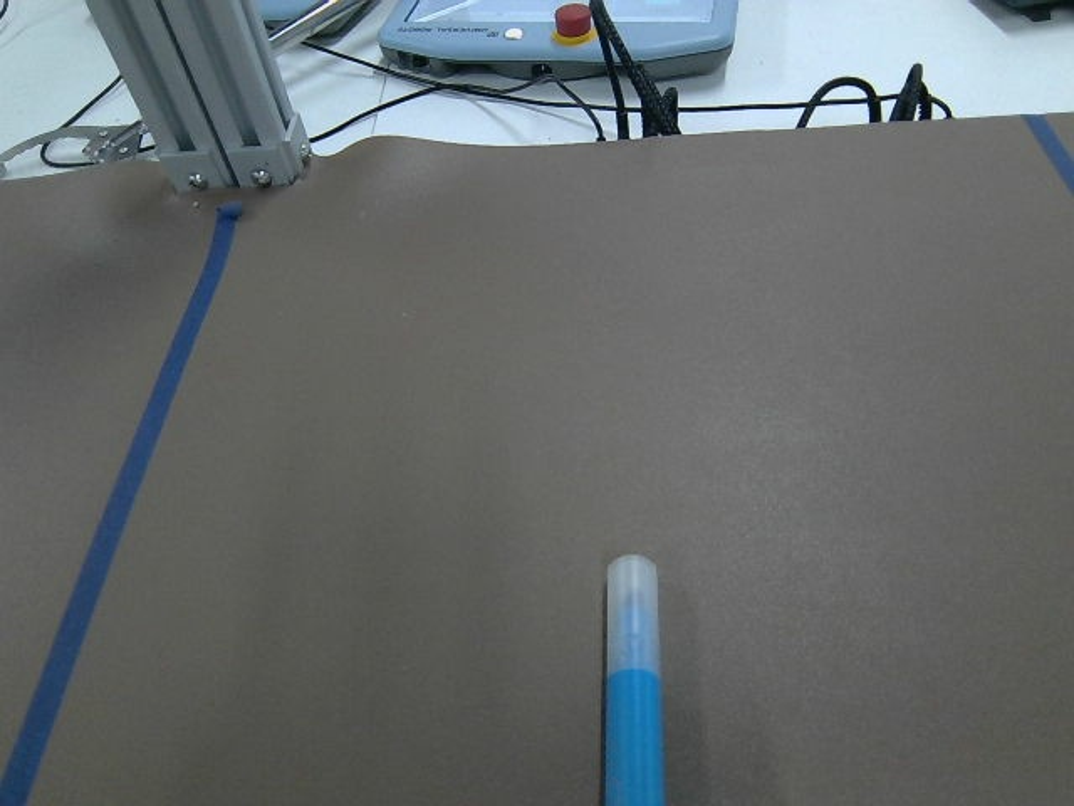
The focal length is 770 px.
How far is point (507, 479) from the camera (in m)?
0.279
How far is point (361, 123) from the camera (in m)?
0.635
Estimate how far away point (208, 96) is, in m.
0.357
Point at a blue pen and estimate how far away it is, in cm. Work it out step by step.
Location: (631, 717)
Edges: (606, 680), (658, 680)
Size in pixels = 658 − 606 = 52 px
Real size ≈ 1.5 cm
Distance from the camera = focal length × real size / size in pixels = 770 × 1.5 / 52 = 22.2 cm
